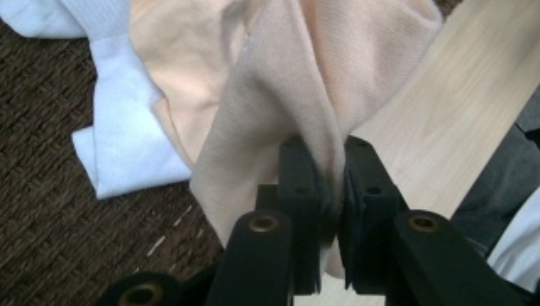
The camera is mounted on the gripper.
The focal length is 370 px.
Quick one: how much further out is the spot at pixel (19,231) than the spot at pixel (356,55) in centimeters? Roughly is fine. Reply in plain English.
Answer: Subtracting the depth of the spot at pixel (356,55) from that of the spot at pixel (19,231) gives 15 centimetres.
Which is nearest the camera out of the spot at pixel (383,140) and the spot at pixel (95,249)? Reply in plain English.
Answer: Of the spot at pixel (383,140) and the spot at pixel (95,249), the camera is closer to the spot at pixel (95,249).
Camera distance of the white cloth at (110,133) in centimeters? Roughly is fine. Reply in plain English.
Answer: Measured from the camera, the white cloth at (110,133) is 23 centimetres away.
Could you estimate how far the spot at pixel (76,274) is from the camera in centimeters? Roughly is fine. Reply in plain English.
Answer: As far as I can tell, the spot at pixel (76,274) is 24 centimetres from the camera.
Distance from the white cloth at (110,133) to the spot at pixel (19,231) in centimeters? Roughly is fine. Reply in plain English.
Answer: Going straight from the spot at pixel (19,231) to the white cloth at (110,133) covers 8 centimetres.
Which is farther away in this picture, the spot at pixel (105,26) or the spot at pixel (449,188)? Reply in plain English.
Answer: Out of the spot at pixel (105,26) and the spot at pixel (449,188), the one further from the camera is the spot at pixel (449,188).
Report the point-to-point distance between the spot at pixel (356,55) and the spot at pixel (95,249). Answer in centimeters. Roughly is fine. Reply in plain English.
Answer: The spot at pixel (356,55) and the spot at pixel (95,249) are 22 centimetres apart.
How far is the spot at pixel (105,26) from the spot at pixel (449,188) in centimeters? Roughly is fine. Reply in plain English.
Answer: The spot at pixel (105,26) and the spot at pixel (449,188) sit about 30 centimetres from each other.
